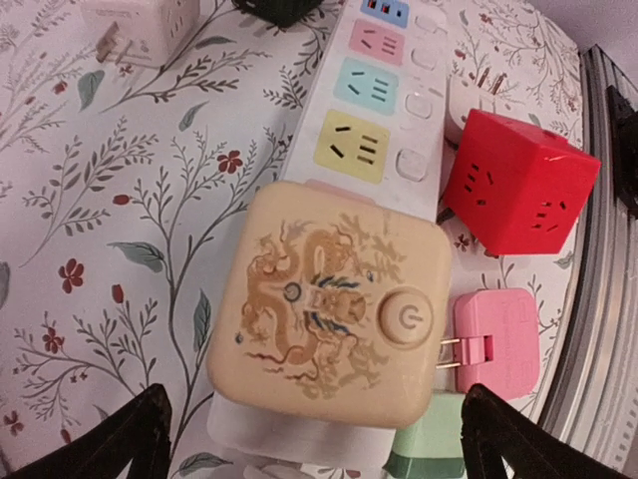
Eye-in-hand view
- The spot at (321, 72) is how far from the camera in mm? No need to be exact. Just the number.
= 169
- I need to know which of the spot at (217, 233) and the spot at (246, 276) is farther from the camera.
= spot at (217, 233)
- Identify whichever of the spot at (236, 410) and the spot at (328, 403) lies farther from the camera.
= spot at (236, 410)
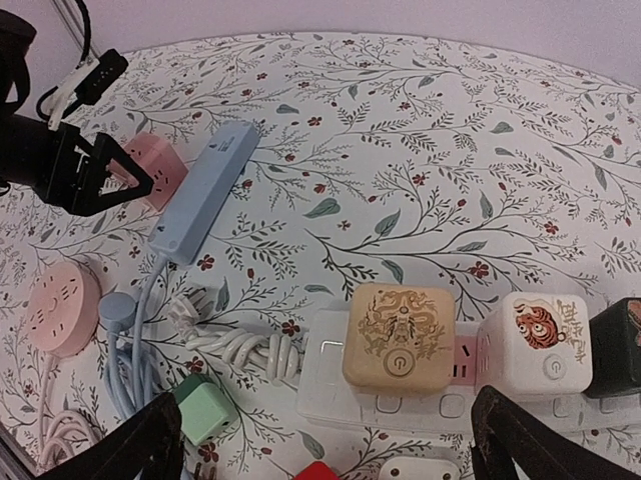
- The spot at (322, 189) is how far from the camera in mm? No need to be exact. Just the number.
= 328
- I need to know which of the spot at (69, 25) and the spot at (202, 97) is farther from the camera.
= spot at (69, 25)
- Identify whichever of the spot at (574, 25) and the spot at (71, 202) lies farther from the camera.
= spot at (574, 25)
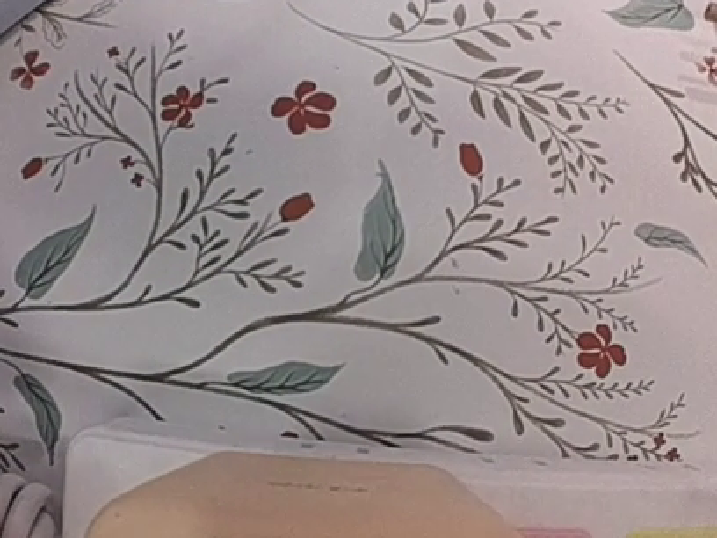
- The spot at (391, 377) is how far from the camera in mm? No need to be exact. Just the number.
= 151
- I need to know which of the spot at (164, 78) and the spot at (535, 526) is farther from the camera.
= spot at (164, 78)
